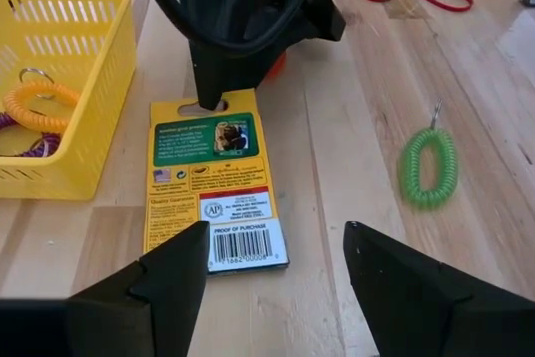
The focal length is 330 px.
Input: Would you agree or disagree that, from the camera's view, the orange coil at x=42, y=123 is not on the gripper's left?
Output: disagree
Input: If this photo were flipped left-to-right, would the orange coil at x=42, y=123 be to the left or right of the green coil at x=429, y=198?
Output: right
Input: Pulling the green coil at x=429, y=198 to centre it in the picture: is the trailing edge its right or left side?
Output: right
